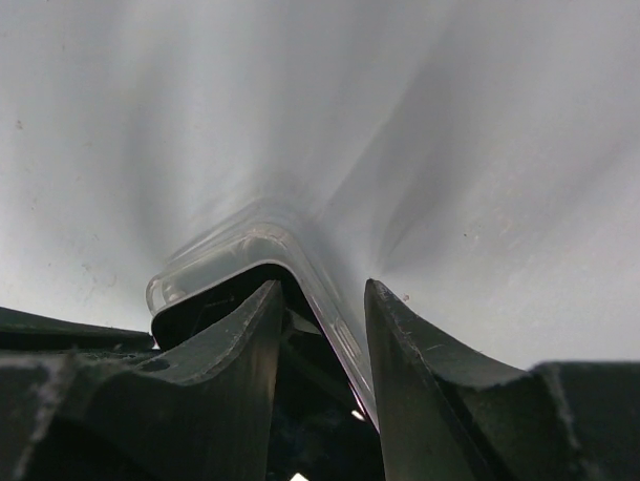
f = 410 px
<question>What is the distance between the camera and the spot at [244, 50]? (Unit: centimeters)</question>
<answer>14.8cm.</answer>
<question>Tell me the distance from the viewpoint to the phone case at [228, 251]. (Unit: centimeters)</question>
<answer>17.3cm.</answer>
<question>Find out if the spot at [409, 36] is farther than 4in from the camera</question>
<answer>Yes.</answer>
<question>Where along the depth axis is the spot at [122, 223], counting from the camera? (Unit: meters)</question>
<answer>0.183m.</answer>
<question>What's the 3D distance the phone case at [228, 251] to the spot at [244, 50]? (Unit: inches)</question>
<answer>3.1in.</answer>
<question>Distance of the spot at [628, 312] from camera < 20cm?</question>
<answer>Yes.</answer>
